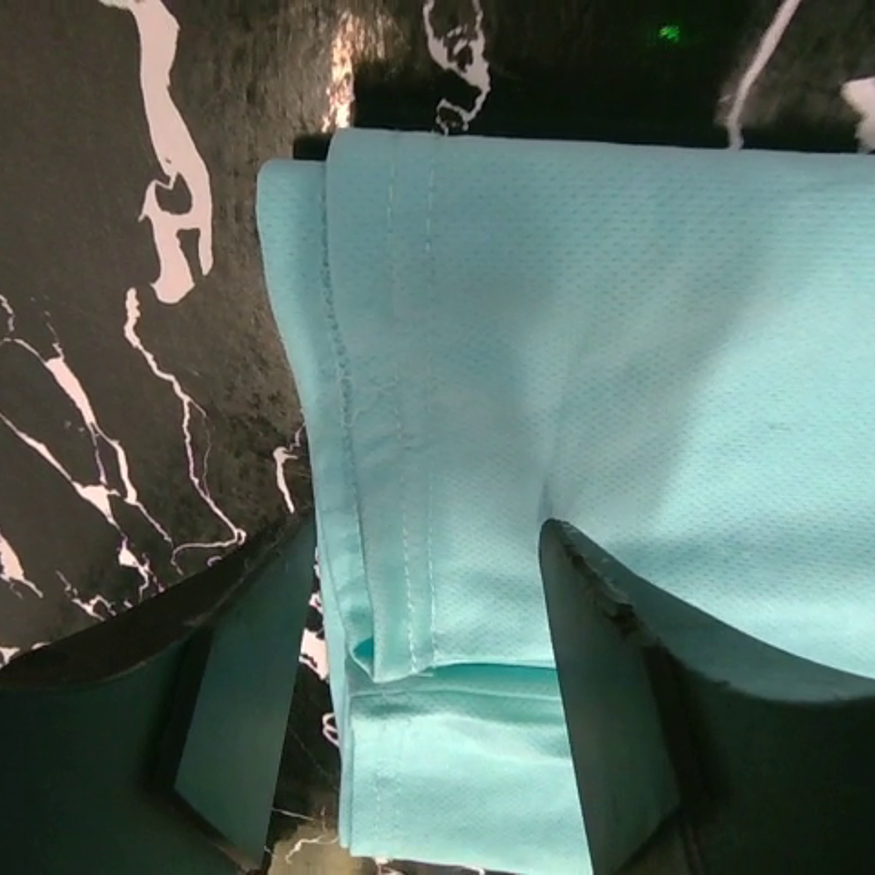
Looking down the gripper's axis, how far ahead of the tips is the turquoise cloth at 733,363, in mm? Answer: 7 millimeters
How far across, left or right, is the turquoise cloth at 733,363 from the jaws, in mm? Answer: Right by 53 millimeters
